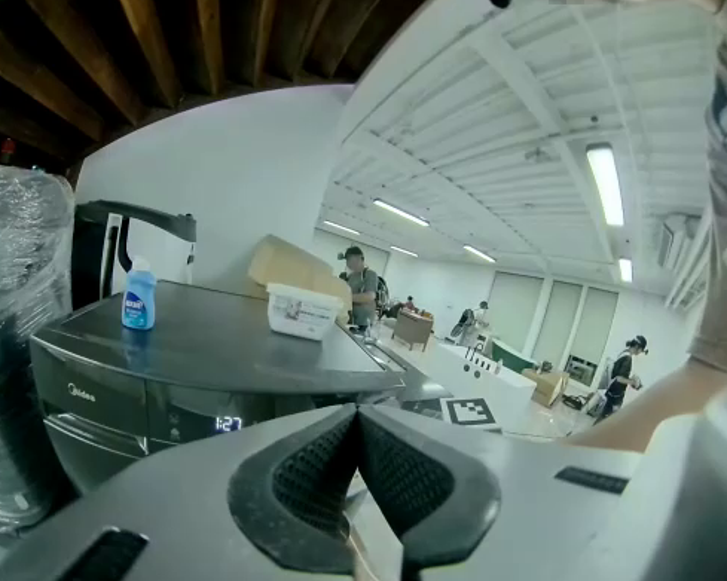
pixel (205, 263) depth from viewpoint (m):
1.30
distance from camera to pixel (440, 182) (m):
2.78
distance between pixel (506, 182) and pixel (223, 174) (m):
2.89
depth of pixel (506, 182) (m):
2.32
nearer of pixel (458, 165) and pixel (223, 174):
pixel (223, 174)
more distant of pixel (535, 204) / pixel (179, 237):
pixel (535, 204)
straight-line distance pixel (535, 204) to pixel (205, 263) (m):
3.64
